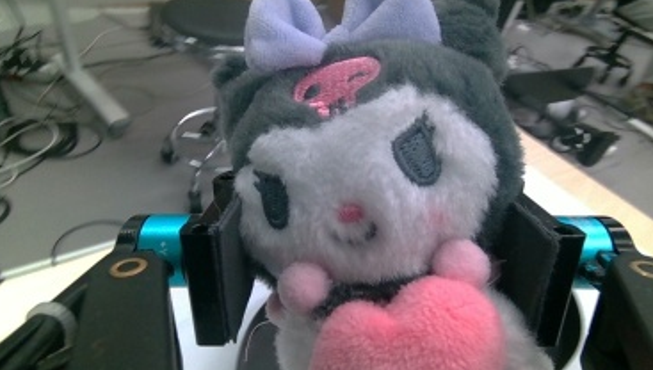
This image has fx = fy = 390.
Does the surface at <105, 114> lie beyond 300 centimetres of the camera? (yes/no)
no

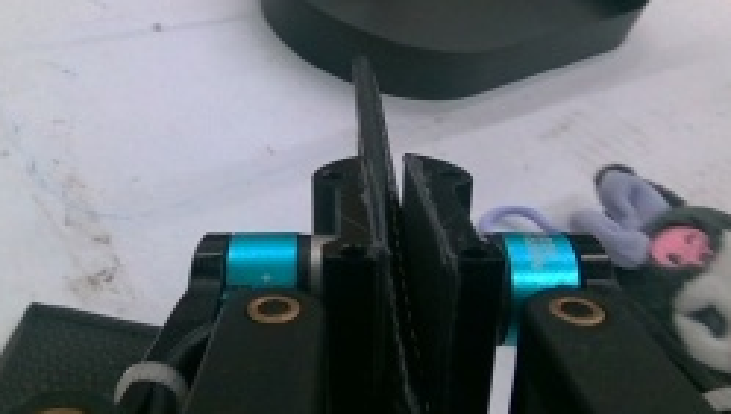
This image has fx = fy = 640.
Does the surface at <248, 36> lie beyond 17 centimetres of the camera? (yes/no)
yes

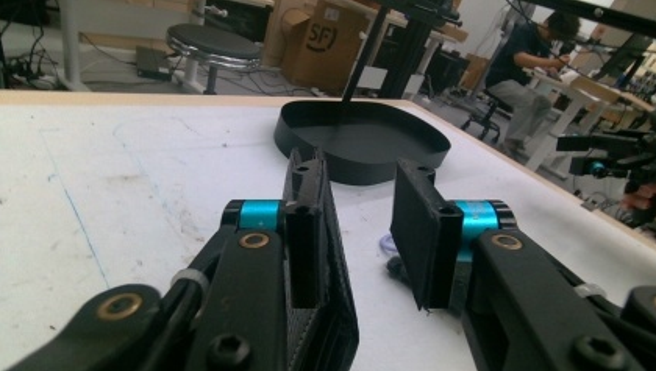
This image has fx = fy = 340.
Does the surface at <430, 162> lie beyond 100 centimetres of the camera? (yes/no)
no

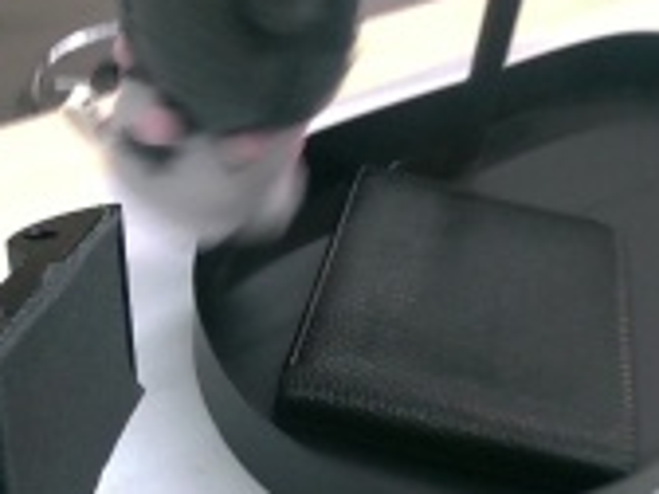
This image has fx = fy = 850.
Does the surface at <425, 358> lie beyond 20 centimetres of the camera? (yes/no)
yes

